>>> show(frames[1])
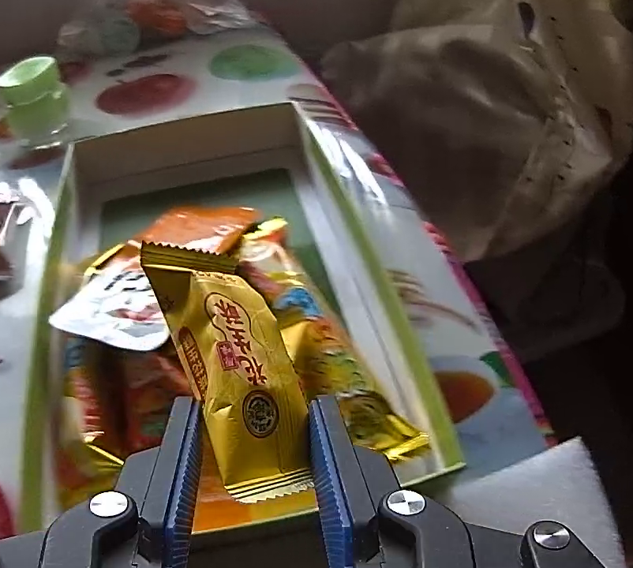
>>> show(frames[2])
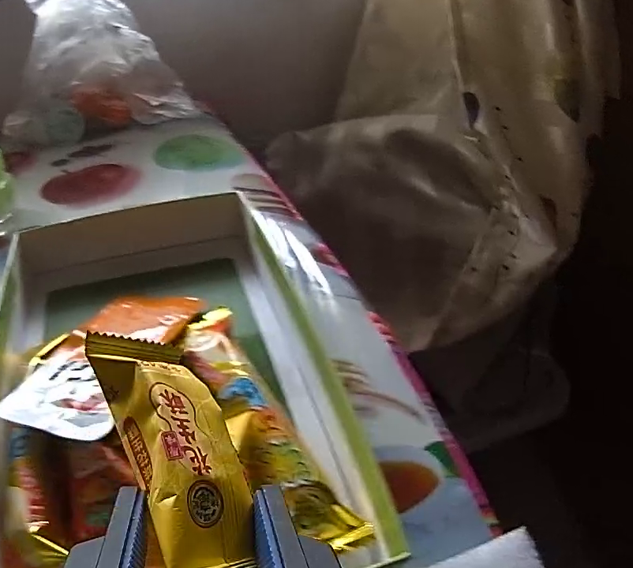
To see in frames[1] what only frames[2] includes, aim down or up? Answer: Up
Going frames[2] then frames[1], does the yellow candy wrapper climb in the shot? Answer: Yes
